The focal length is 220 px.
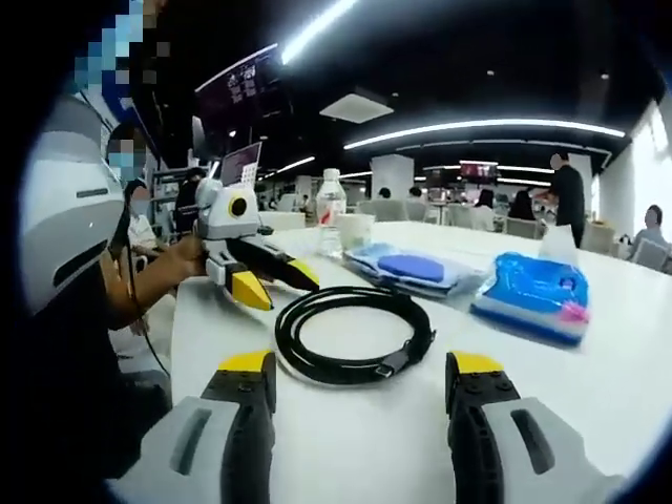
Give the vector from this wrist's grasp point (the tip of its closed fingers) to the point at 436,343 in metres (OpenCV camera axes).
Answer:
(0.053, 0.018, 0.038)

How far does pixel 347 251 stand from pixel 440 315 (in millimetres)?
217

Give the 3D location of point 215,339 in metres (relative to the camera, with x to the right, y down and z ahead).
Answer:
(-0.123, 0.073, 0.154)

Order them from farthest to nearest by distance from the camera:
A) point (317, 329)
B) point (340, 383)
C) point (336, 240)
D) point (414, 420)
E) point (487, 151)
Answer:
point (487, 151), point (336, 240), point (317, 329), point (340, 383), point (414, 420)

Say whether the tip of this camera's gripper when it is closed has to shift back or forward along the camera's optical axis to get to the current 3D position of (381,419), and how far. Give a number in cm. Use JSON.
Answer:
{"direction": "back", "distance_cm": 3.1}

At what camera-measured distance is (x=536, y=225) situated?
2063 millimetres

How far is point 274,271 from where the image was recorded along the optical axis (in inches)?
10.36

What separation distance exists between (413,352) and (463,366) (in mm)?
62

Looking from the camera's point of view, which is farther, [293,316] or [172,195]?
[172,195]

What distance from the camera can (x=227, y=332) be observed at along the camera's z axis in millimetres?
168

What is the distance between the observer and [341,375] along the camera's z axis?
0.123 metres

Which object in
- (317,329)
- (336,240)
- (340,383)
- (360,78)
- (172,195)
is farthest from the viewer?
(172,195)

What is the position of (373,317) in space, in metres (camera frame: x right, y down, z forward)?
(0.015, 0.061, 0.211)

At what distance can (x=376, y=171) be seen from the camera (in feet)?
16.391

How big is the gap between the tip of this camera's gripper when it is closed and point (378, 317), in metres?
0.083

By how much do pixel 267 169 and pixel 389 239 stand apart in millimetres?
5708

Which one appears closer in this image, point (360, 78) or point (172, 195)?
point (360, 78)

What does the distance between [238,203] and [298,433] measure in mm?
239

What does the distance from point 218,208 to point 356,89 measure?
3.468 meters

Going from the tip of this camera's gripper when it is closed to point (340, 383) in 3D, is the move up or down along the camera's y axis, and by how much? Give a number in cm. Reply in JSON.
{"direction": "down", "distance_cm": 2.3}

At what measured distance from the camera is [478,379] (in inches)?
2.81

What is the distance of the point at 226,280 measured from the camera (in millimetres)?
186

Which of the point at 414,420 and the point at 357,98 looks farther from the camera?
the point at 357,98

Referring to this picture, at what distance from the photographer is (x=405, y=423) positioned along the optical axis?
92 mm

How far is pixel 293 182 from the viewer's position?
546.0 centimetres

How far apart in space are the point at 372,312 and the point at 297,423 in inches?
5.65

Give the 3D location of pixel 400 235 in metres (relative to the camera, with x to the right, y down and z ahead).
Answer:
(0.150, -0.068, 0.776)
